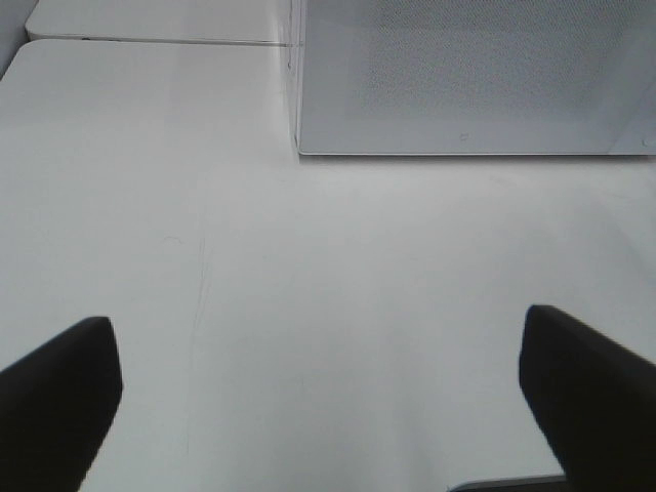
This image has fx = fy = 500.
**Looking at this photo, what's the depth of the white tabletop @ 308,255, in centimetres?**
47

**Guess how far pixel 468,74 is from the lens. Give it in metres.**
0.48

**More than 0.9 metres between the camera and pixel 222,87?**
no

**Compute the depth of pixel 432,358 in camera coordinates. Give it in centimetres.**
40

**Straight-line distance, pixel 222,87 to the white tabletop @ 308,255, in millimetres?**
288

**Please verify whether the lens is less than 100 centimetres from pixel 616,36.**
yes

